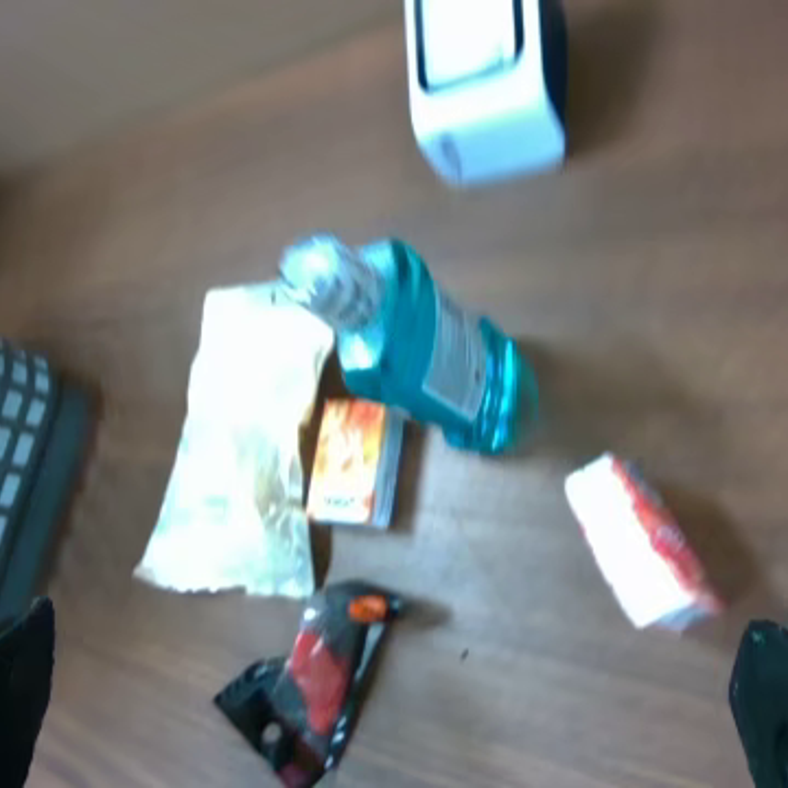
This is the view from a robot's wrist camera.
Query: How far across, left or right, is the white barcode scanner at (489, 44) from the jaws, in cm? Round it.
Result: 5 cm to the right to line up with the white barcode scanner at (489, 44).
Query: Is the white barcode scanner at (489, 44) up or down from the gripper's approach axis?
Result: To aim directly at the white barcode scanner at (489, 44), the end effector must shift, in its own frame, up.
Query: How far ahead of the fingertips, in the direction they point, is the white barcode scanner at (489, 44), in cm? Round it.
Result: The white barcode scanner at (489, 44) is 39 cm ahead.
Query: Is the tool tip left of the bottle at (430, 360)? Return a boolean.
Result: true
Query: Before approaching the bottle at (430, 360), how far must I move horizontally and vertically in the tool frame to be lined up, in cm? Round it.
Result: To center the bottle at (430, 360) on the tool axis, the gripper moves 2 cm to the right and 5 cm down.
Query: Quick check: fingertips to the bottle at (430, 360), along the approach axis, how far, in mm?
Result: 233 mm along the approach axis.
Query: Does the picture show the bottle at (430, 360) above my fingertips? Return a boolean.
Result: True.
